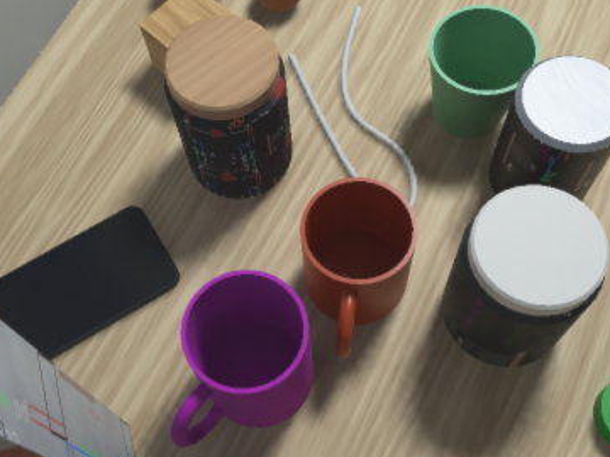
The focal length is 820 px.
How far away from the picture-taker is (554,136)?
52.3 cm

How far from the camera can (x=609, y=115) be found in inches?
20.78

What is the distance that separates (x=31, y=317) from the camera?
593 millimetres

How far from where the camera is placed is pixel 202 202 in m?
0.636

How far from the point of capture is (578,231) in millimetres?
483

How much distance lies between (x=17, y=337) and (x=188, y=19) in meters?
0.350

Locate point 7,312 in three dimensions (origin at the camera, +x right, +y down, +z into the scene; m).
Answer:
(-0.220, 0.062, 0.595)

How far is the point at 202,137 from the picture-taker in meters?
0.550

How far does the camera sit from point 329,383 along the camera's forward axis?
0.575 metres

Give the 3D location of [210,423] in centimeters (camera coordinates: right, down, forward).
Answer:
(-6.2, 12.9, 53.7)

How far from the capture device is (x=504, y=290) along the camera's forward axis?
0.470 meters

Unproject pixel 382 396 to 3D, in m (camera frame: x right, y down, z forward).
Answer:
(0.053, 0.117, 0.570)

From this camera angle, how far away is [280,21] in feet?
2.310

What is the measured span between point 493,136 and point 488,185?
0.144 ft
